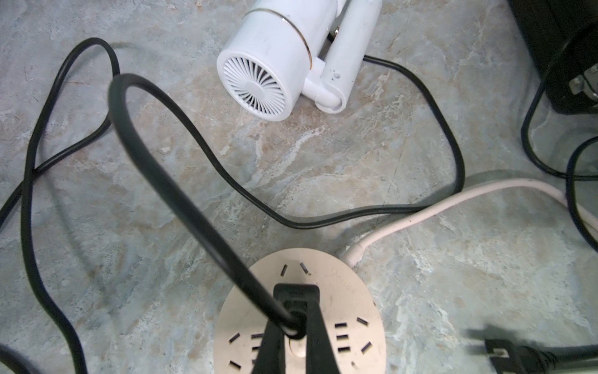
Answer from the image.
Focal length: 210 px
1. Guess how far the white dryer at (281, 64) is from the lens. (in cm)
About 14.9 cm from the camera.
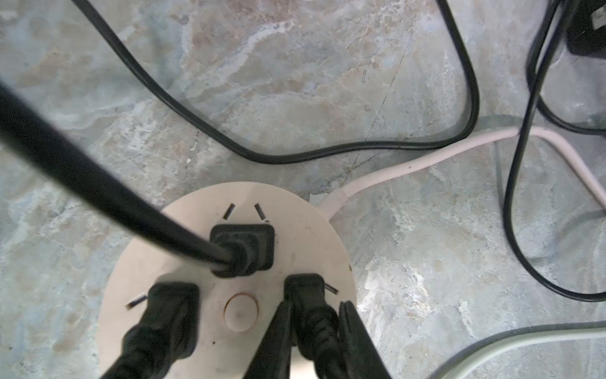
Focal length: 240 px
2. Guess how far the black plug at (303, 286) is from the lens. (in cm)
About 10.5 cm from the camera.
